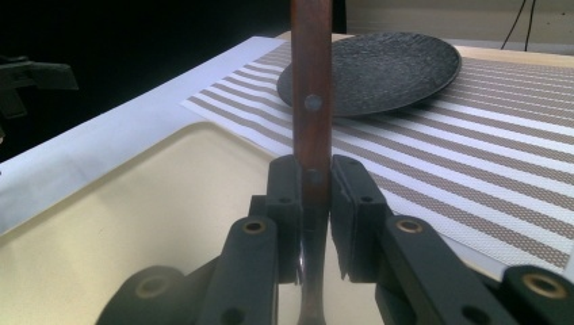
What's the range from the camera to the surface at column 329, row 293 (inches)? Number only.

7.0

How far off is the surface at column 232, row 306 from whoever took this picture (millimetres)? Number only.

48

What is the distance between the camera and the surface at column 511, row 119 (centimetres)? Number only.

25.8

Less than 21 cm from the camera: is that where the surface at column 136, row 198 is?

No

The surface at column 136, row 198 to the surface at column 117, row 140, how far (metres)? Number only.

0.155

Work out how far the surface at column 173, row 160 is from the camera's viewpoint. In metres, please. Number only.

0.328

